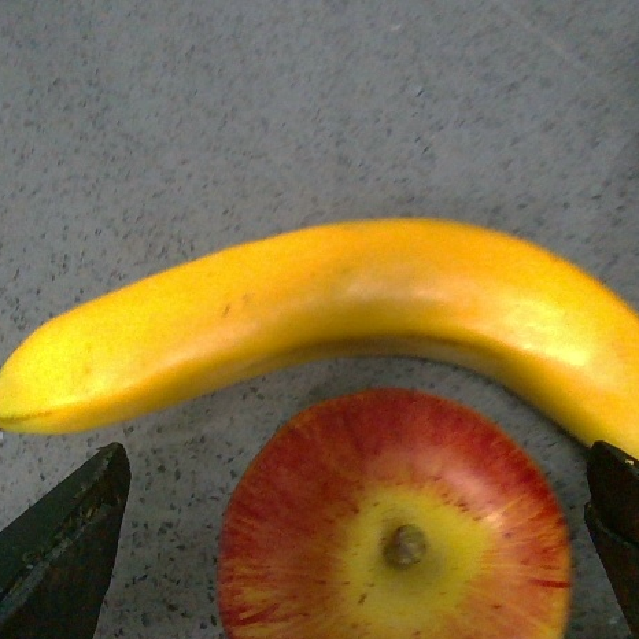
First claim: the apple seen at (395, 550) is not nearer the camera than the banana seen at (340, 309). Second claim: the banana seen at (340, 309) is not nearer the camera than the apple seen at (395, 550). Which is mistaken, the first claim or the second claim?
the first claim
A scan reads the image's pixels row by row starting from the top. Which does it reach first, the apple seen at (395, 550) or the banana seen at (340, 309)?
the banana
